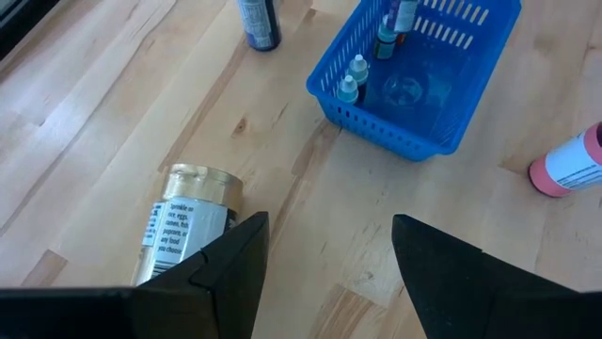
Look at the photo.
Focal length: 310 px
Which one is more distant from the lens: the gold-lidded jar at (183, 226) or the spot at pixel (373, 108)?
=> The spot at pixel (373, 108) is further away.
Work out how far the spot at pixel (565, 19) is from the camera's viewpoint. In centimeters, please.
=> 29.8cm from the camera.
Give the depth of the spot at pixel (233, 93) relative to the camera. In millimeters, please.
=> About 290mm from the camera.
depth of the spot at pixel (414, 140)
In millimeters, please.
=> Looks like 205mm.
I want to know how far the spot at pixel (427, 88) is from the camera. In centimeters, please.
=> I'd say 27.8cm.
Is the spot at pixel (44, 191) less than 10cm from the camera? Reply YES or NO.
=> NO
